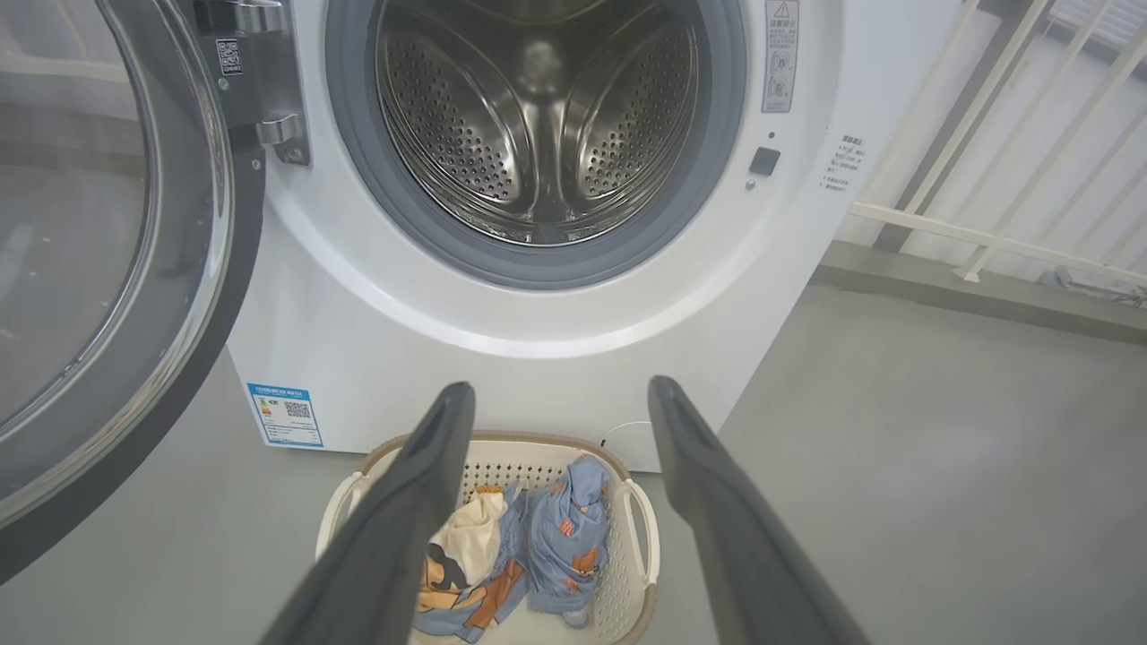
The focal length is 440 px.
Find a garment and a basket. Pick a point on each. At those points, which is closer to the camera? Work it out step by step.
Garment: at (567, 558), depth: about 43.5 cm
Basket: at (523, 458), depth: about 50.2 cm
Comparison: 43.5 < 50.2
Closer to the camera: garment
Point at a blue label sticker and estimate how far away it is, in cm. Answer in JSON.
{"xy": [284, 408], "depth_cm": 49.8}
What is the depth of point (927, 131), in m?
1.18
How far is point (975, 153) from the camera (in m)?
1.17
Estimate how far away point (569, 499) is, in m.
0.45
